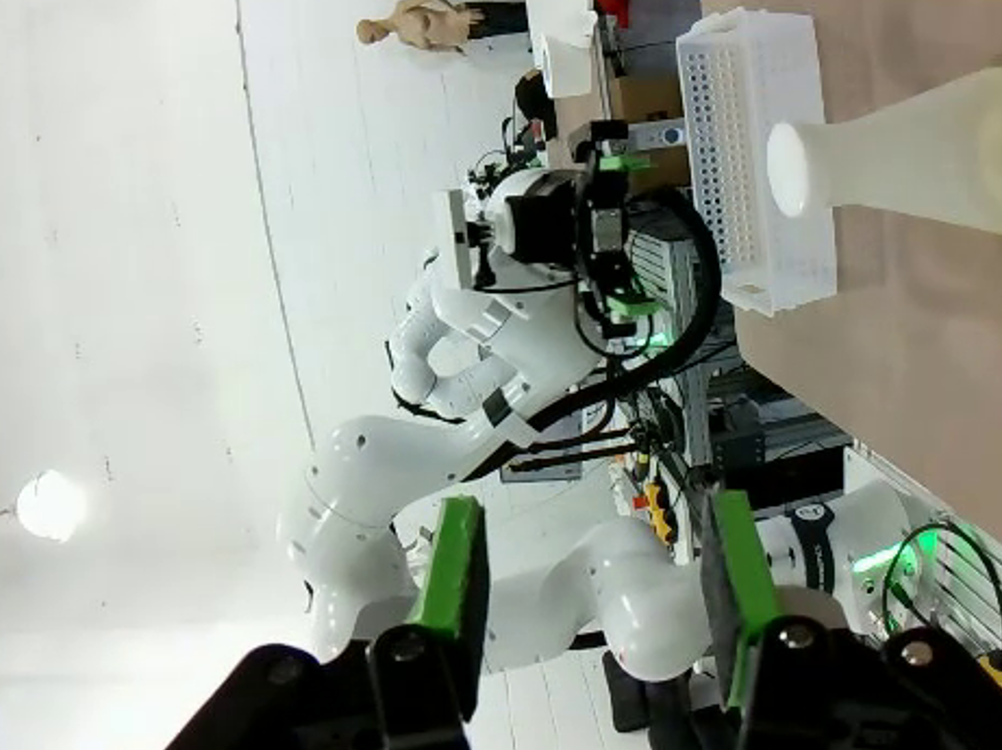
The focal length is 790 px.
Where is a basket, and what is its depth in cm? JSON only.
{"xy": [729, 120], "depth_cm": 85.5}
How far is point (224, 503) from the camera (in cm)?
484.8
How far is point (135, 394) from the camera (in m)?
4.593
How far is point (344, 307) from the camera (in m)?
4.748
